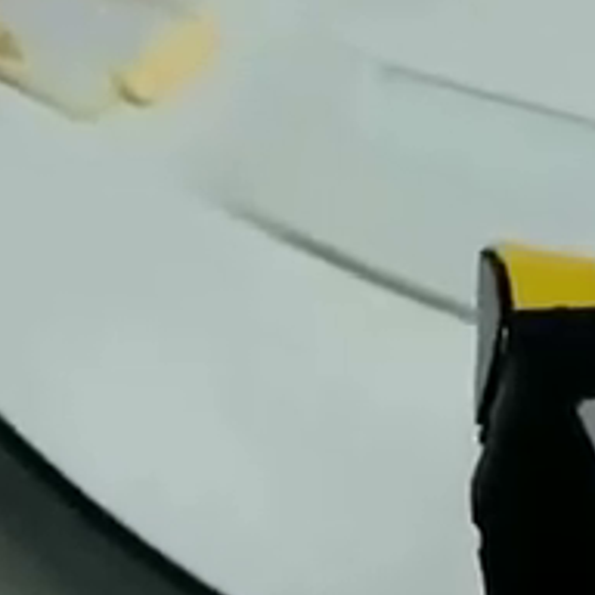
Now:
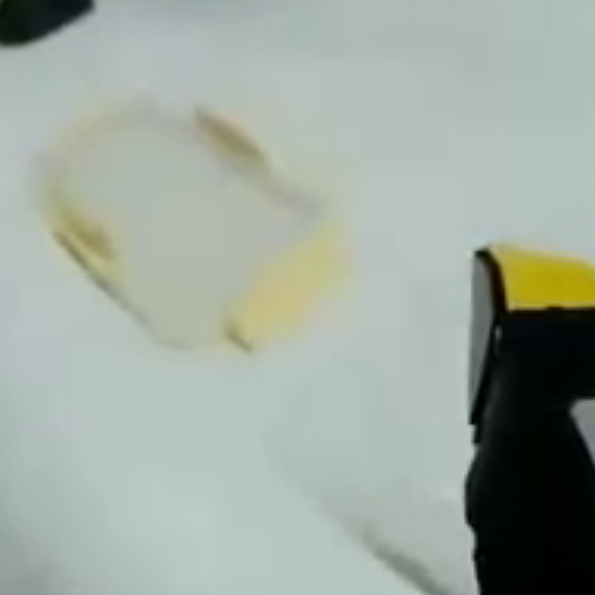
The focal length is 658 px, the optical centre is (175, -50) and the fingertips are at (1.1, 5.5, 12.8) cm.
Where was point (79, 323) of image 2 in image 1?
out of view
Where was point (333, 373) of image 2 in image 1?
[217, 110]
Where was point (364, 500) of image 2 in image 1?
[264, 200]
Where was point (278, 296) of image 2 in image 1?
[166, 62]
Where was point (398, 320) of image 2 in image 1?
[268, 67]
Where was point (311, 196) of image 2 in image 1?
out of view
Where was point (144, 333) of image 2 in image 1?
[51, 112]
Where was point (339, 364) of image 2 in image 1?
[222, 103]
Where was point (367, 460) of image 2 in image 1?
[257, 168]
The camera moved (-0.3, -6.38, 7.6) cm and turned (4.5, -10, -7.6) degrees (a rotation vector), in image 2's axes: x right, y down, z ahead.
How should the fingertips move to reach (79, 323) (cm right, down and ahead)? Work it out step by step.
In image 1: out of view, so can't triangulate
Depth by eye ≈ 26.4 cm
Right of the camera ≈ -4.4 cm
Down from the camera ≈ 17.1 cm
From the fingertips = (right, down, depth) - fingertips = (-4.4, 17.1, 26.4) - (1.1, 5.5, 12.8) = (-5.5, 11.6, 13.6) cm
Between the fingers? no
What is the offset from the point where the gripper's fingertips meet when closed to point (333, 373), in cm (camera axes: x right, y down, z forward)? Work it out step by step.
In image 1: (217, 110)
Lens distortion: too large to triangulate
Depth by eye ≈ 21.9 cm
Right of the camera ≈ 6.3 cm
Down from the camera ≈ 17.0 cm
From the fingertips = (right, down, depth) - fingertips = (6.3, 17.0, 21.9) - (1.1, 5.5, 12.8) = (5.2, 11.5, 9.1) cm
Between the fingers? no
